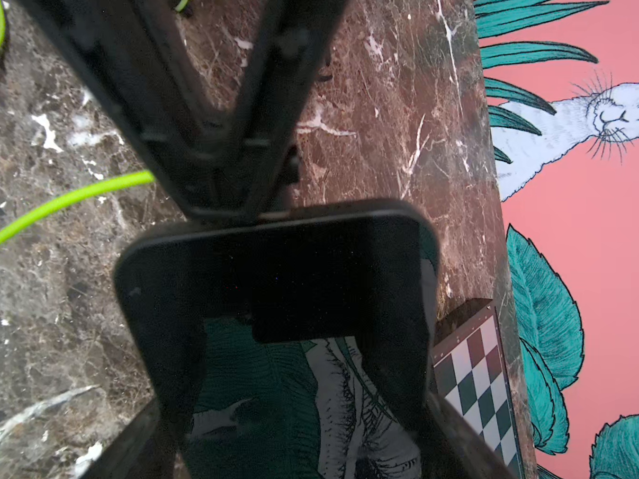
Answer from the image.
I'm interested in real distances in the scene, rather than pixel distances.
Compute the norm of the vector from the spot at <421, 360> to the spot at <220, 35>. 233mm
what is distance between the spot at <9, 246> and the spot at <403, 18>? 405mm
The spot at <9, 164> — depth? 143mm
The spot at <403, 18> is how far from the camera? 362mm
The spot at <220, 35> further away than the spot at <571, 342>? no
